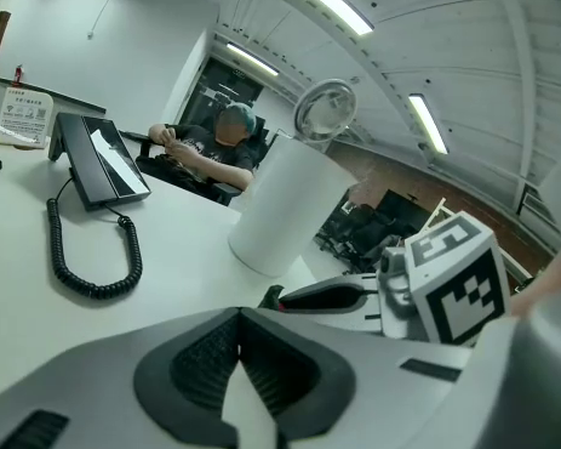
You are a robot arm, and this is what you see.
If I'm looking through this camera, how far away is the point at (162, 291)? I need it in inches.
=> ~6.8 inches
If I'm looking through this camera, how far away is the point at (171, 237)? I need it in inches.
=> ~9.8 inches
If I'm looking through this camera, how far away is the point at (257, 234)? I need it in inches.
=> ~11.9 inches
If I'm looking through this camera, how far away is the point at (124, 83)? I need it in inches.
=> ~74.7 inches
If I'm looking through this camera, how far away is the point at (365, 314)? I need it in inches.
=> ~5.3 inches
